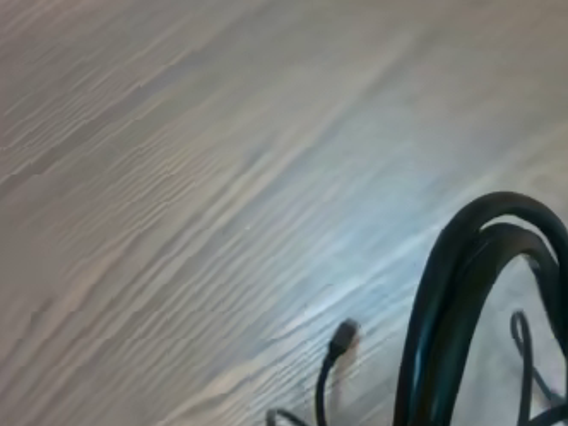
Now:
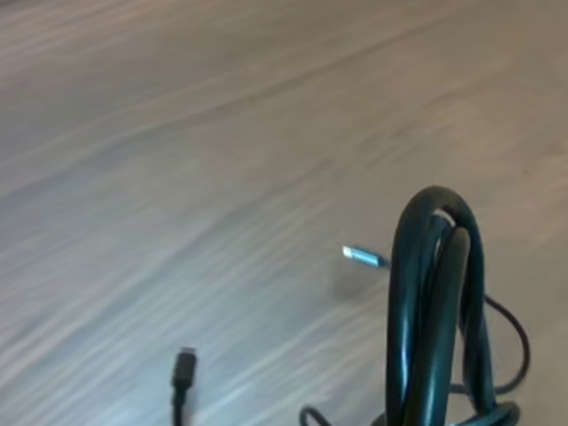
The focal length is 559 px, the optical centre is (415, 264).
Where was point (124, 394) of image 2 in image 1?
[339, 222]
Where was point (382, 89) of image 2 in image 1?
out of view
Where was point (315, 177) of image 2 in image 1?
out of view
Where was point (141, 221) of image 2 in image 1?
[339, 49]
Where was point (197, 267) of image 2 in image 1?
[397, 94]
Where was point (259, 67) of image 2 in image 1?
out of view
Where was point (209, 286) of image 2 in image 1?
[411, 113]
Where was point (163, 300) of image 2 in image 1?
[367, 129]
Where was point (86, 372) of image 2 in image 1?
[304, 201]
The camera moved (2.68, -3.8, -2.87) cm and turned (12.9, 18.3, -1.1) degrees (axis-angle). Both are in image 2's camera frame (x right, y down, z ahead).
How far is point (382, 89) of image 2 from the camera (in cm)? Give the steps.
Same point in image 1: out of view, so can't triangulate
Depth by eye: about 57.6 cm
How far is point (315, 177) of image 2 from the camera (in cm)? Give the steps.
Same point in image 1: out of view, so can't triangulate
Depth by eye: about 51.3 cm
